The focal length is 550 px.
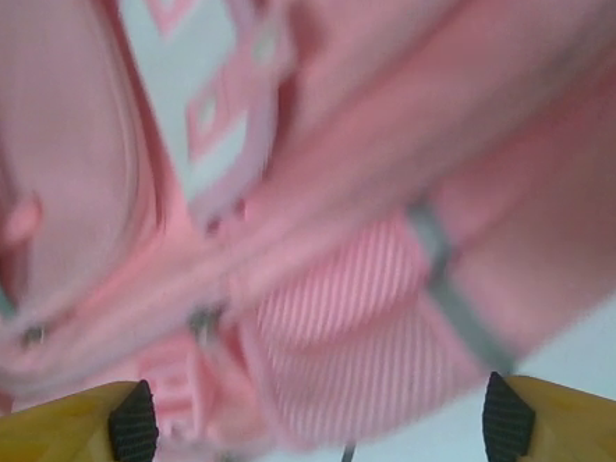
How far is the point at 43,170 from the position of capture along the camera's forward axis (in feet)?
0.735

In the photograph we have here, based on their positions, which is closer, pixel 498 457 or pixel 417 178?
pixel 498 457

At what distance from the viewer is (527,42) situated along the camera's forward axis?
0.139 metres

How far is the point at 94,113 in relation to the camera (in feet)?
0.696

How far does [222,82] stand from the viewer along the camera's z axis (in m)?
0.178

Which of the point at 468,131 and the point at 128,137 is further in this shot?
the point at 128,137

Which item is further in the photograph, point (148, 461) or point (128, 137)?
point (128, 137)

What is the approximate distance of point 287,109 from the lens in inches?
6.51

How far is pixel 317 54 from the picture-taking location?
161 mm

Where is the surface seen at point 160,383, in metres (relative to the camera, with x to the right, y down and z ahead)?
(-0.057, 0.059, 0.214)

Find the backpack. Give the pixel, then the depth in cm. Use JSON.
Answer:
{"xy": [321, 184], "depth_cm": 16.2}

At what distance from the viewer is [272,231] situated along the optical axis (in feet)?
0.568

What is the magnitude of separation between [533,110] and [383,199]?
47 mm

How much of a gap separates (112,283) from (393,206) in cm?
11.4

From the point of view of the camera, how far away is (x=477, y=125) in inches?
5.82

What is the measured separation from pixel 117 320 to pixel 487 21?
0.165 meters

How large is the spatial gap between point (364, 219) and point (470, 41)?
0.058 metres

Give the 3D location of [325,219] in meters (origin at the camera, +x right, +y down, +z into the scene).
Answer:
(0.005, -0.004, 0.167)
